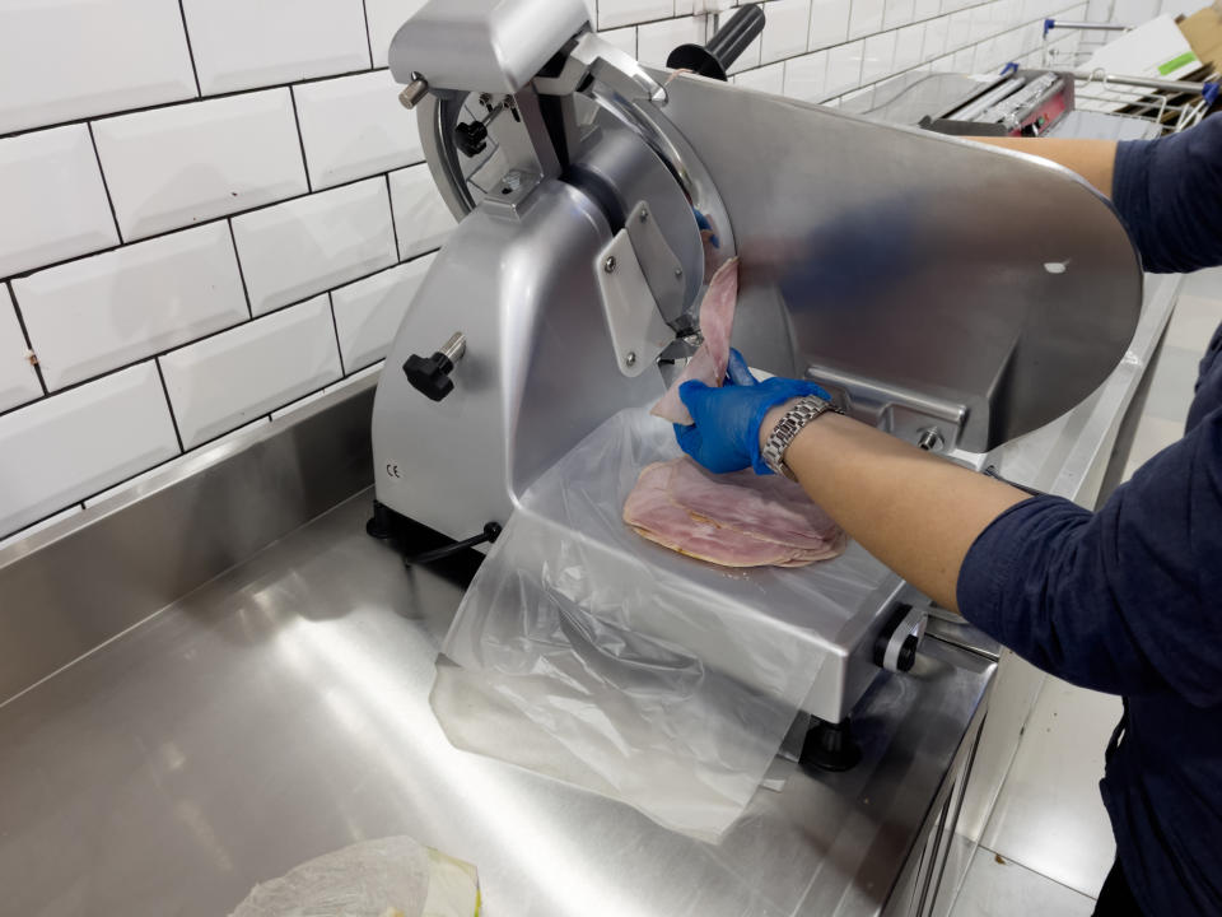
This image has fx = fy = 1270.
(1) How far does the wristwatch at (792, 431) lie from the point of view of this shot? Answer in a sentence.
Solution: The wristwatch at (792, 431) sits 94.6 centimetres from the camera.
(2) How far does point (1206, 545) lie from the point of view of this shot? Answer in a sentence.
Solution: Point (1206, 545) sits 71.5 centimetres from the camera.
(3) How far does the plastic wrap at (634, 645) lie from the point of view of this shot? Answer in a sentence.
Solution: The plastic wrap at (634, 645) sits 101.2 centimetres from the camera.
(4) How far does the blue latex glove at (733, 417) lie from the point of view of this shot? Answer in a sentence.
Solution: The blue latex glove at (733, 417) sits 98.1 centimetres from the camera.
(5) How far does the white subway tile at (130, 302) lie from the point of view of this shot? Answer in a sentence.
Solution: The white subway tile at (130, 302) sits 108.5 centimetres from the camera.
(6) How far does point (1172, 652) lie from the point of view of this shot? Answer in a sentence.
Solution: Point (1172, 652) sits 74.1 centimetres from the camera.
